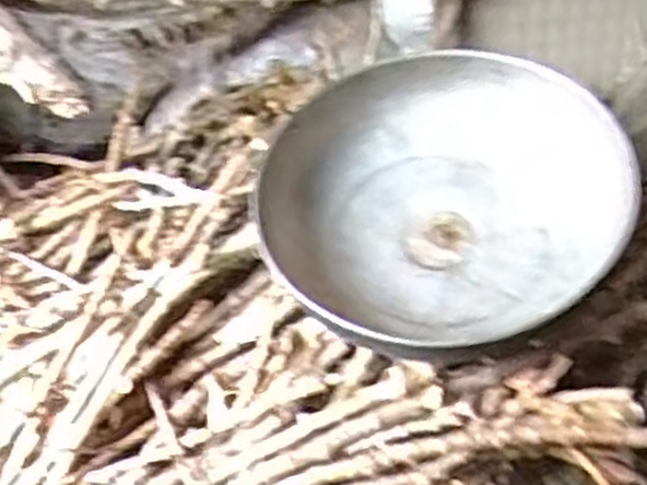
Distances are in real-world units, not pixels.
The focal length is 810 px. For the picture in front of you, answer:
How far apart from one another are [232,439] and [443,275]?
243mm

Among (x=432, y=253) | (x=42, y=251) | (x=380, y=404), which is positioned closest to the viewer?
(x=380, y=404)

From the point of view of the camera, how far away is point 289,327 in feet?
2.558

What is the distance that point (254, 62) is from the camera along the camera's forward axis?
111.7 centimetres

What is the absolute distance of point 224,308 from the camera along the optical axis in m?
0.829

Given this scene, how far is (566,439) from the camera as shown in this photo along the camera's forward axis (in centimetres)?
62.9

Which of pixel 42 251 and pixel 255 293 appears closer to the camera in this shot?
pixel 255 293

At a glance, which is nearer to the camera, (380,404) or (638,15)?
(380,404)

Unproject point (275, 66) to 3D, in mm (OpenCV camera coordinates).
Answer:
(-64, -238, 1087)

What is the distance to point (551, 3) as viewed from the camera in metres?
0.986

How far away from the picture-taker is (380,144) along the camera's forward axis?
2.743ft

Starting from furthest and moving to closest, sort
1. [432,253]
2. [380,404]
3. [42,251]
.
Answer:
[42,251] > [432,253] > [380,404]

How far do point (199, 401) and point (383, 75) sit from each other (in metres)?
0.370

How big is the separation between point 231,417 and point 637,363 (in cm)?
39.1

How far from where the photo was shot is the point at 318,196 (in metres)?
0.800

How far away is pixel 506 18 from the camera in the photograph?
38.49 inches

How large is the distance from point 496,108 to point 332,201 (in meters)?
0.189

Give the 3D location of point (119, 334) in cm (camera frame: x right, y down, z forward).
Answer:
(-19.2, 8.7, 76.8)

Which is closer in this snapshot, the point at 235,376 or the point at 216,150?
the point at 235,376

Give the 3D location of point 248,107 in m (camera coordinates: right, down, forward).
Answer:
(-0.101, -0.182, 1.093)

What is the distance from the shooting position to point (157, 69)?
42.99 inches

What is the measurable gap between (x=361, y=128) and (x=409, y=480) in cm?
35.8

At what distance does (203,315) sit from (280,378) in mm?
118
